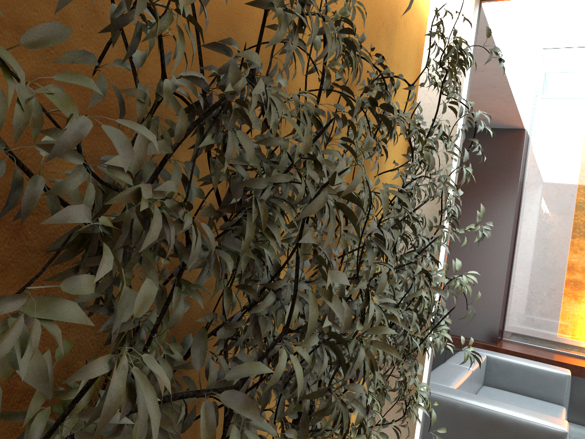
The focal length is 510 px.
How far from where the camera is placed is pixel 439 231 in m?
2.79

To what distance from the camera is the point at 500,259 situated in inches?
220

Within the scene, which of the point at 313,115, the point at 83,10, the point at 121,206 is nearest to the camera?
the point at 83,10

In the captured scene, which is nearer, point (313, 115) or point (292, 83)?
point (313, 115)

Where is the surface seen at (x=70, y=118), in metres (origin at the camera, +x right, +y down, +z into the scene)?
(-0.30, -0.14, 0.68)

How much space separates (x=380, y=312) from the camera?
1198 millimetres

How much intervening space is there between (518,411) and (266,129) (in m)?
2.61

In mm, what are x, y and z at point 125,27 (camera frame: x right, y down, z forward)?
(-359, -411, 1088)

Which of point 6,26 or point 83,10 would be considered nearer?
point 6,26

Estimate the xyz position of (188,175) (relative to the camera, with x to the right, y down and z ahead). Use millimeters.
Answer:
(-190, -81, 928)

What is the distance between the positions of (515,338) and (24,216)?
610 centimetres

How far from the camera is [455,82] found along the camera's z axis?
2129 mm

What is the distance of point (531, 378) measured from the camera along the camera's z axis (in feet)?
14.6

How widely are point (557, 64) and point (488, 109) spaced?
160 cm

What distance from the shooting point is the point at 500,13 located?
349 centimetres

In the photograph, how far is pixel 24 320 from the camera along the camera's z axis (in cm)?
53

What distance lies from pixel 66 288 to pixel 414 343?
1.98 m

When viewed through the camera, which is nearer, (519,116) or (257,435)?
(257,435)

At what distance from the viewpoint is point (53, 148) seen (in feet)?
1.69

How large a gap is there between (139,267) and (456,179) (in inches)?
84.5

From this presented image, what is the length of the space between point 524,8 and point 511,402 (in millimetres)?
3395

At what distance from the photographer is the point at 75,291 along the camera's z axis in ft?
1.77

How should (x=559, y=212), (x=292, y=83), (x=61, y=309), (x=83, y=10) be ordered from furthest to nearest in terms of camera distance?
(x=559, y=212)
(x=292, y=83)
(x=83, y=10)
(x=61, y=309)
